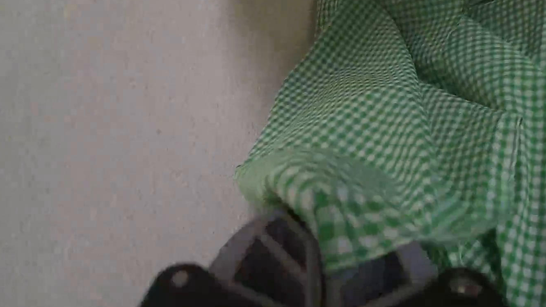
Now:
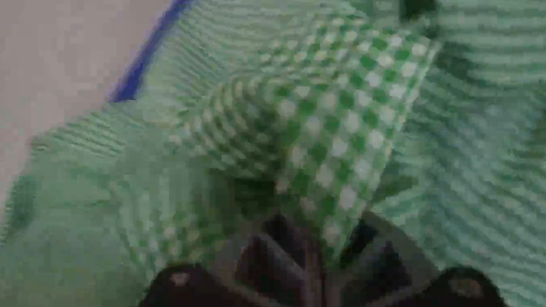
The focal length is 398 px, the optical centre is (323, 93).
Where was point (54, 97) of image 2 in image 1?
out of view
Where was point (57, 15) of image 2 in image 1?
out of view
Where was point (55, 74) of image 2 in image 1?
out of view
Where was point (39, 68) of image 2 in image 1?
out of view
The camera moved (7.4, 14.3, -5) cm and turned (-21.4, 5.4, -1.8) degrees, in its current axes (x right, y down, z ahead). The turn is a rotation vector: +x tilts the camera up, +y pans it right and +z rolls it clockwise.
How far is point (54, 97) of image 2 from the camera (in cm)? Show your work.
Match in image 1: out of view, so can't triangulate
Estimated depth: about 33.4 cm
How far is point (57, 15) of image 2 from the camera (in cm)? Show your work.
Match in image 1: out of view, so can't triangulate
Estimated depth: about 32.5 cm
